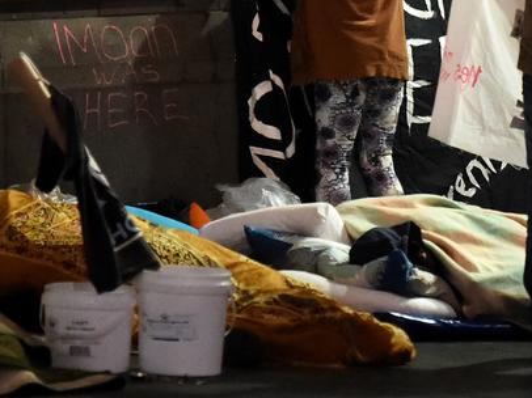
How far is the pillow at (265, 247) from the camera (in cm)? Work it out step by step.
Endpoints: (246, 245), (293, 245)
Real size: about 17.3 cm
Size in pixels = 293 - 246 = 47 px
Focal length: about 3620 px
Distance = focal length * real size / size in pixels = 3620 * 17.3 / 47 = 1332.5 cm
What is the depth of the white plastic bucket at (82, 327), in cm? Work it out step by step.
Endpoints: (42, 327), (133, 327)
Real size: about 27.9 cm
Size in pixels = 133 - 42 = 91 px
Distance = focal length * real size / size in pixels = 3620 * 27.9 / 91 = 1109.9 cm
